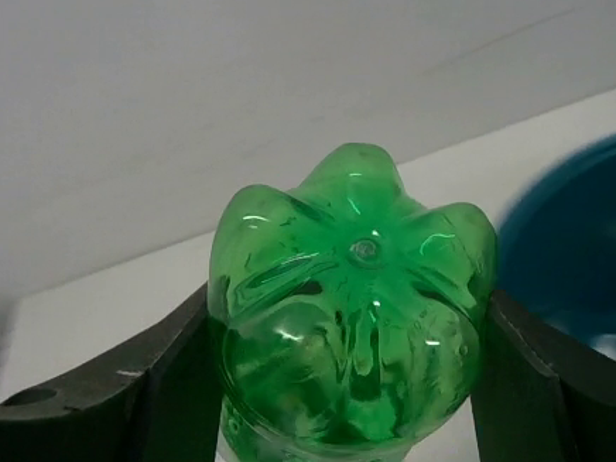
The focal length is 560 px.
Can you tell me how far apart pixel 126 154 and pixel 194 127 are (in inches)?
3.93

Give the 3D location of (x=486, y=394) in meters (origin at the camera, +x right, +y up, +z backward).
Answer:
(0.037, -0.034, -0.115)

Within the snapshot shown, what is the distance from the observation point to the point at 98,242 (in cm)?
86.1

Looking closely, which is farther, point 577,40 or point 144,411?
point 577,40

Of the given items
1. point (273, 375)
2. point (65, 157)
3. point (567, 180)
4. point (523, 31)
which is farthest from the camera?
point (65, 157)

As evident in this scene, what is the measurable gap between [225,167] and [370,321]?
25.39 inches

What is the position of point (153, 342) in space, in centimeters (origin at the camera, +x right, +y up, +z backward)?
(-2.7, -2.0, -10.2)

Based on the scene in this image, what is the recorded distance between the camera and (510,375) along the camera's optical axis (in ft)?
0.319

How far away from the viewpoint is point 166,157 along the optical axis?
71.4 cm

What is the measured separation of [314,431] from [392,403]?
0.052 feet

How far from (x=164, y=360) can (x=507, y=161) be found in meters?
0.639

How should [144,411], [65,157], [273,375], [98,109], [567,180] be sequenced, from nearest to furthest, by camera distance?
[144,411]
[273,375]
[567,180]
[98,109]
[65,157]

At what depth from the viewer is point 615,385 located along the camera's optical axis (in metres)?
0.074

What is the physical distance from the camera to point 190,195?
778 millimetres

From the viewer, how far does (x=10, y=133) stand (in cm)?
67.1

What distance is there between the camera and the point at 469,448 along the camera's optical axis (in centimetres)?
54.4

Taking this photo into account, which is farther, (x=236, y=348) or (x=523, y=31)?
(x=523, y=31)

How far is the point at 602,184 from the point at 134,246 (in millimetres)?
701

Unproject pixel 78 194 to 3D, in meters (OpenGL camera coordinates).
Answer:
(-0.306, 0.050, -0.767)

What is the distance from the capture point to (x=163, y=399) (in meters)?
0.092

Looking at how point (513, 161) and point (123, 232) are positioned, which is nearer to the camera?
point (513, 161)

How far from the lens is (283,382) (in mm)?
107

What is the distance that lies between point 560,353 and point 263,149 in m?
0.639
